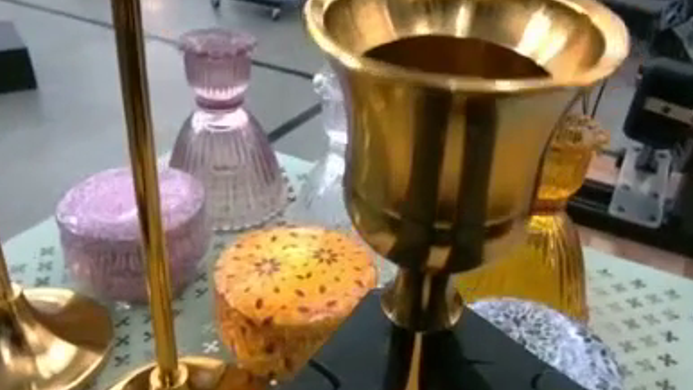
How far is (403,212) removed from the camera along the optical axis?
2.99 inches

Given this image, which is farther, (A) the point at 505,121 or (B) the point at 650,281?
(B) the point at 650,281

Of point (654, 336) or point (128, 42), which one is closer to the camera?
point (128, 42)

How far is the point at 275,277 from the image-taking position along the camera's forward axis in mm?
221

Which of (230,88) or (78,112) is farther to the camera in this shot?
(78,112)

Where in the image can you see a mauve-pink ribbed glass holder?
(227, 128)

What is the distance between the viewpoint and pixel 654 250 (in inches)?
22.51

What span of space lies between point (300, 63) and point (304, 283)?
358.9 centimetres

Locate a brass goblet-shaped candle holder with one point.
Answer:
(462,83)

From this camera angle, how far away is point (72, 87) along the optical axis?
3.245 m

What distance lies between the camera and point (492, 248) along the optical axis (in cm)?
7.9

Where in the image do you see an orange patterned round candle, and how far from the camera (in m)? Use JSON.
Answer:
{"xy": [286, 297], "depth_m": 0.211}

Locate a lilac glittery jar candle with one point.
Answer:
(130, 230)

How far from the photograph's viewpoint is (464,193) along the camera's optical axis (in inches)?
2.86

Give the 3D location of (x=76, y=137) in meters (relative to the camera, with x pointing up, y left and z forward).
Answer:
(0.270, 1.274, 2.764)

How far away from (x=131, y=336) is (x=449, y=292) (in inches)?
7.45

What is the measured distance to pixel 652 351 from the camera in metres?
0.252

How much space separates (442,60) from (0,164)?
2850 millimetres

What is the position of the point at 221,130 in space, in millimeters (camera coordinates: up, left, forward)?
(32, 63, 295)

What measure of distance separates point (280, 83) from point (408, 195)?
3.484m

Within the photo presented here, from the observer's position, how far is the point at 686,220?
21.95 inches
